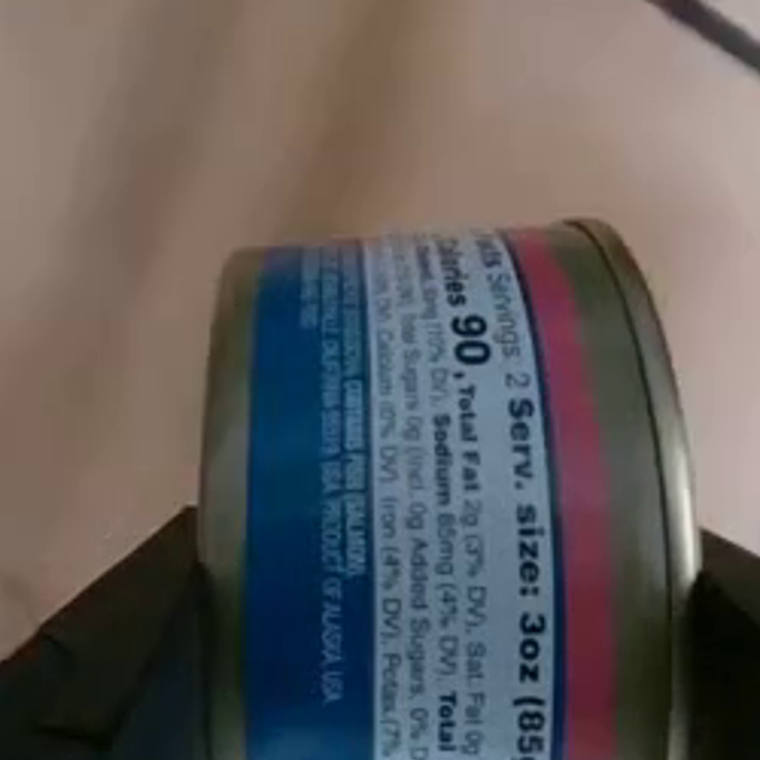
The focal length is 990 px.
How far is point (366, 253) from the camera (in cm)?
10.4
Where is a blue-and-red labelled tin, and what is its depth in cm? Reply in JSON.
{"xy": [454, 563], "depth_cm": 8.4}
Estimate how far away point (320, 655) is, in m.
0.08
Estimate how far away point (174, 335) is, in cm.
30.8
